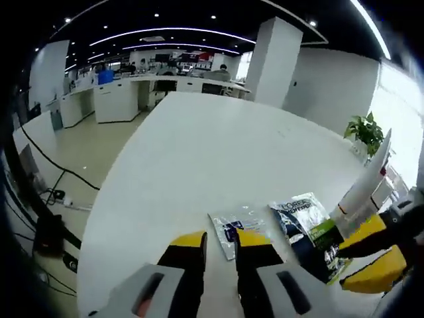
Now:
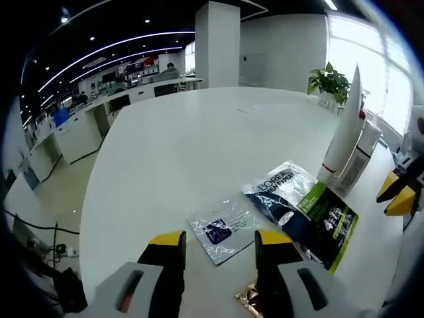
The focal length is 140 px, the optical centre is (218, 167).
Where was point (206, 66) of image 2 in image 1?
[257, 80]
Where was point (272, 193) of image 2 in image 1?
[291, 214]
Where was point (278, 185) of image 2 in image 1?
[297, 209]
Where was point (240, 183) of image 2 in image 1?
[264, 198]
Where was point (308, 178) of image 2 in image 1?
[322, 212]
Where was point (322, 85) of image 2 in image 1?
[359, 133]
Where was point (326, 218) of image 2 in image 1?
[327, 250]
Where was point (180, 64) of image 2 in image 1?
[233, 69]
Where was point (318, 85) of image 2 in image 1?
[355, 131]
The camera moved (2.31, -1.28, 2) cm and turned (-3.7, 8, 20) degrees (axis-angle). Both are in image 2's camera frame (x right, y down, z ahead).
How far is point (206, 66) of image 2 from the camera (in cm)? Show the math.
Same point in image 1: (257, 80)
Lens distortion: too large to triangulate
Depth by eye ≈ 202.8 cm
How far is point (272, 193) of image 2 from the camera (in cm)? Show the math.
Same point in image 1: (291, 214)
Lens distortion: too large to triangulate
Depth by eye ≈ 16.4 cm
